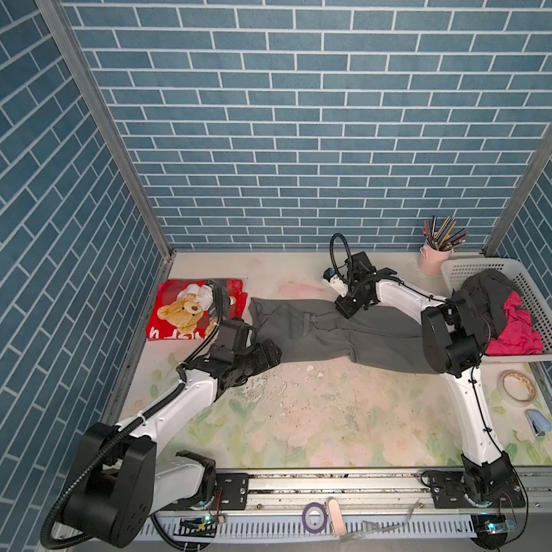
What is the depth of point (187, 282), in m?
1.07
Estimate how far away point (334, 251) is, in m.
0.95
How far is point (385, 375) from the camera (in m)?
0.93
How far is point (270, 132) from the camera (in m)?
0.93
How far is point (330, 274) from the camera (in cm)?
98.2
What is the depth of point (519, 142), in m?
0.96
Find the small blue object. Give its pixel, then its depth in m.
(539, 425), 0.825 m
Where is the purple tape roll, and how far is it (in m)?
(313, 504), 0.741 m
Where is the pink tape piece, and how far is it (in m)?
(336, 514), 0.699 m
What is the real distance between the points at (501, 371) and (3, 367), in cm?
112.3
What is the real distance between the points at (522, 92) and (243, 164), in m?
0.76
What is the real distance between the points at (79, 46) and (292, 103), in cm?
49.5
